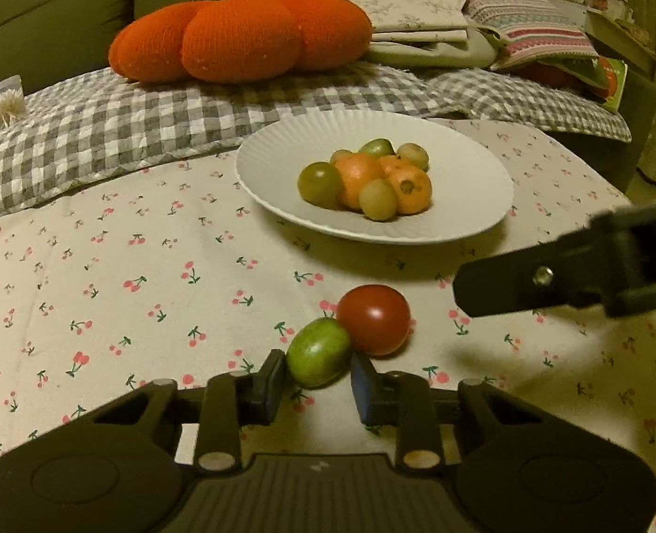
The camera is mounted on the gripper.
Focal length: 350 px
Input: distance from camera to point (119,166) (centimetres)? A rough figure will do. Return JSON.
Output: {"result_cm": 29}
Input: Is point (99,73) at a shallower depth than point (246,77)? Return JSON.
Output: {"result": false}
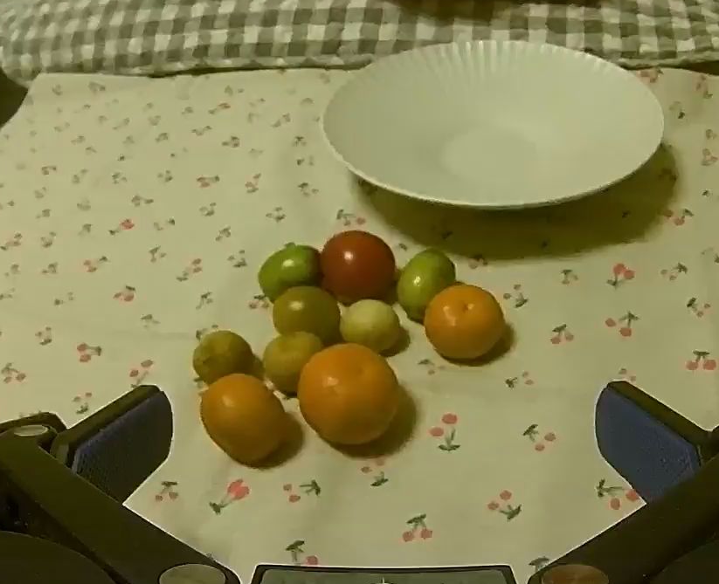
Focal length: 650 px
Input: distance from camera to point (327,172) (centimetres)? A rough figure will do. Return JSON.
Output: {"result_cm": 41}
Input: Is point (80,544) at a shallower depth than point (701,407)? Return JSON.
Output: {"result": true}
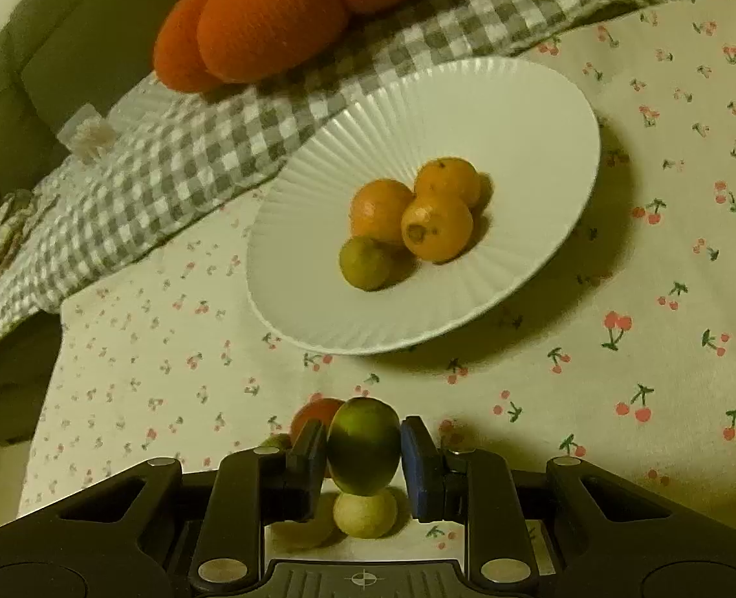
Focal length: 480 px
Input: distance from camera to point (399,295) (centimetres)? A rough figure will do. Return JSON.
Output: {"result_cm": 23}
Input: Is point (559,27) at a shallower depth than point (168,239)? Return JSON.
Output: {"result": true}
